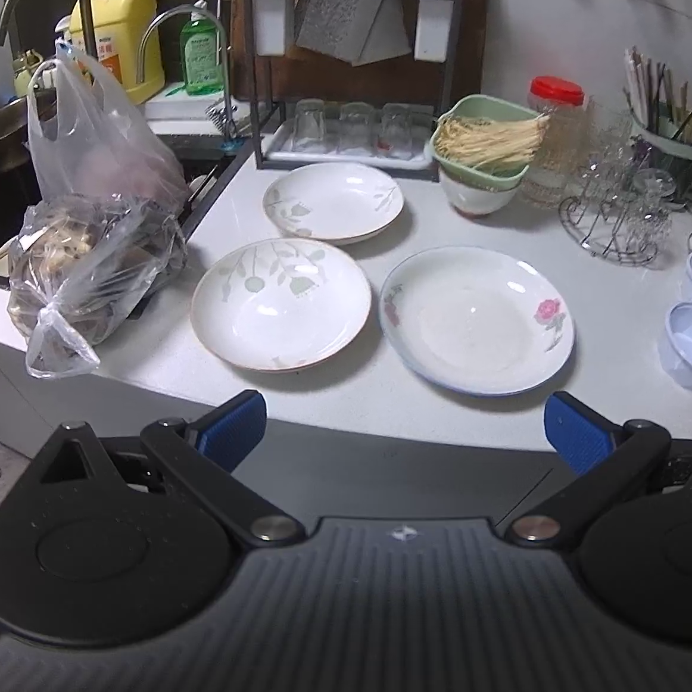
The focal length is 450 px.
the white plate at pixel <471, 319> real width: 200 mm
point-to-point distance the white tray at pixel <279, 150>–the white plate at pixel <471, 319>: 455 mm
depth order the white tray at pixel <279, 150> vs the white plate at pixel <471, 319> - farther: The white tray
